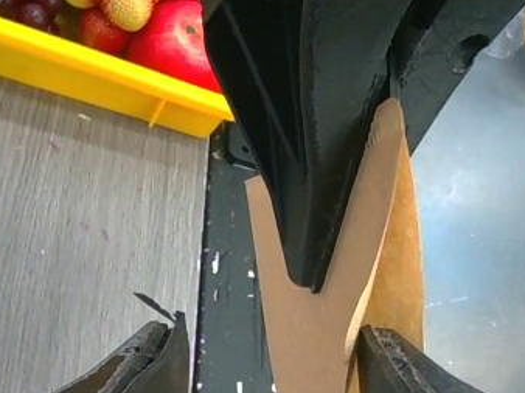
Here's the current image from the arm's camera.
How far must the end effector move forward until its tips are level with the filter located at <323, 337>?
0.014 m
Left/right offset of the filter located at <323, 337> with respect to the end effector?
right by 0.014 m
